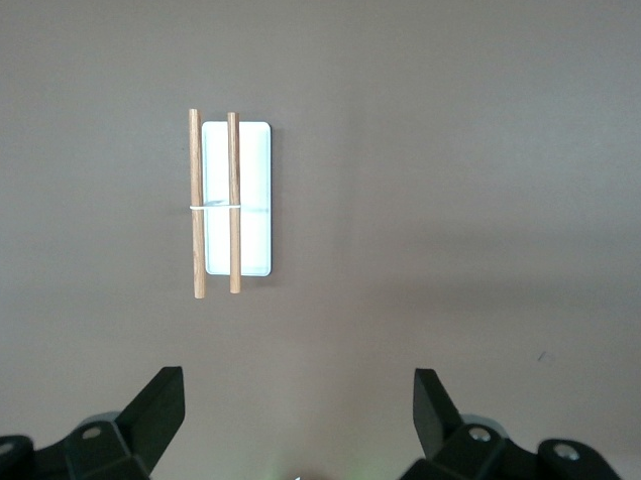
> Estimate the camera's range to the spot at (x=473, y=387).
Estimated at 0.641 m.
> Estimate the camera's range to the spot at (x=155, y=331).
Estimated at 0.661 m.
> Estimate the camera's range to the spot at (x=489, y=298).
Estimated at 0.620 m.
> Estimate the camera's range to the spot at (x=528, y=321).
Estimated at 0.621 m.
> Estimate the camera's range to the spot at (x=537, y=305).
Estimated at 0.617 m.
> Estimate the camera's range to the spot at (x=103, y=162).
Estimated at 0.629 m.
